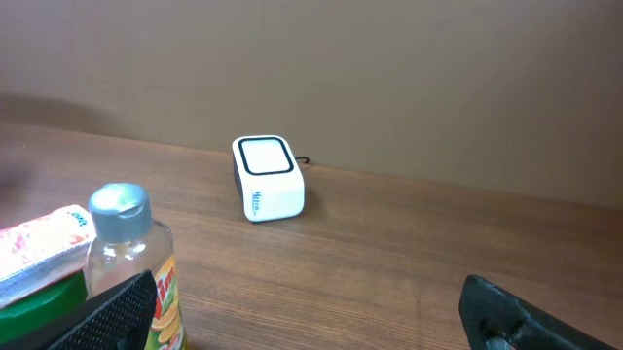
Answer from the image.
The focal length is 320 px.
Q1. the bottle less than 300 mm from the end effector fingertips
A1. yes

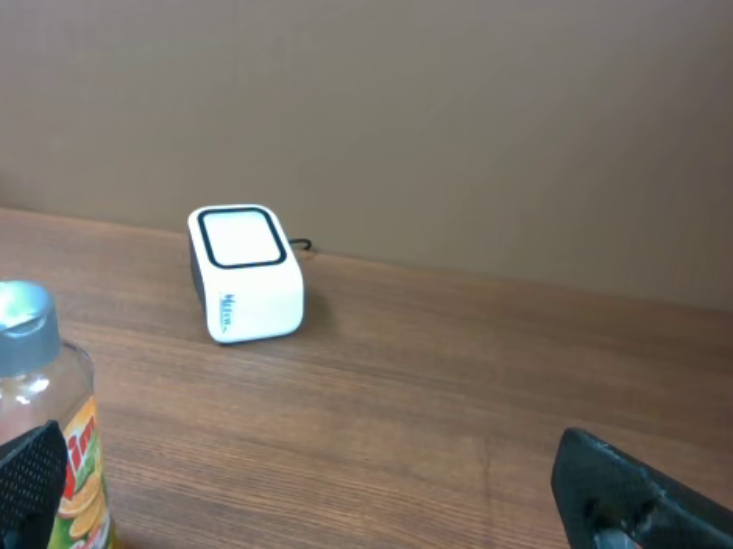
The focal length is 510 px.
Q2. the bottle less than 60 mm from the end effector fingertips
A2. no

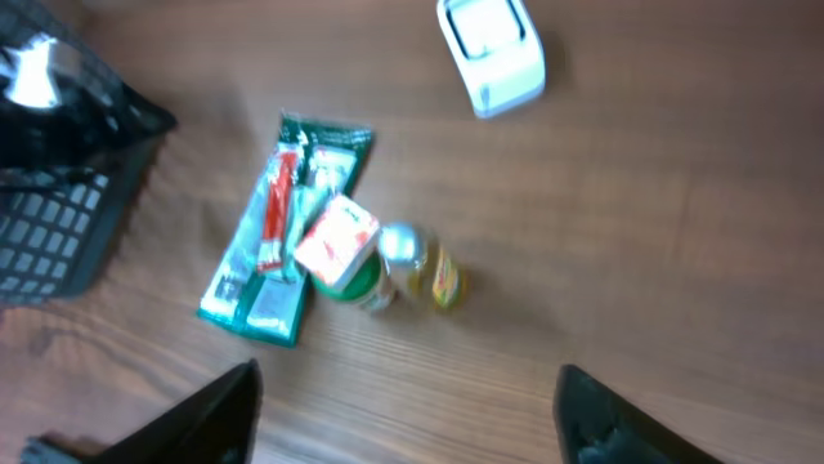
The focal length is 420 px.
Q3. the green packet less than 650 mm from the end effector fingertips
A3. yes

